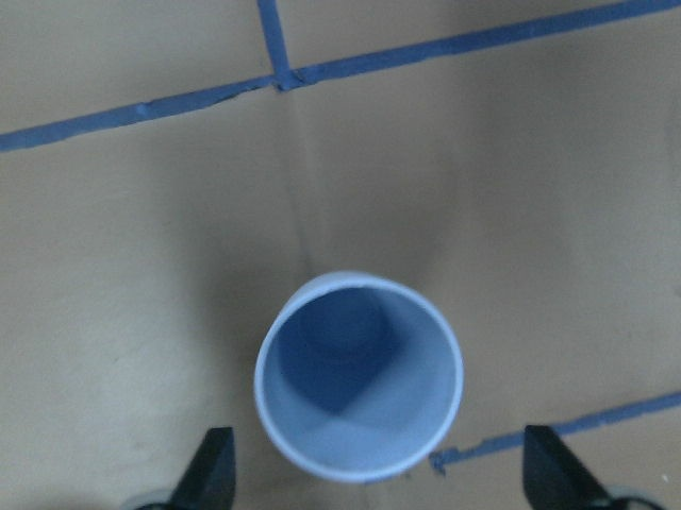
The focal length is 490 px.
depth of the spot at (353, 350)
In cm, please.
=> 28.5 centimetres
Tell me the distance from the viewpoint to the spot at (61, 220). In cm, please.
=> 27.0 centimetres
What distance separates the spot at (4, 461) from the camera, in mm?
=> 283 millimetres
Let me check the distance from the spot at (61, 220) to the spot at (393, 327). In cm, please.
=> 19.2 centimetres
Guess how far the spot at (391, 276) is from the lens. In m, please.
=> 0.286 metres
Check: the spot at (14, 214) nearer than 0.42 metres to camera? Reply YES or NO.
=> YES
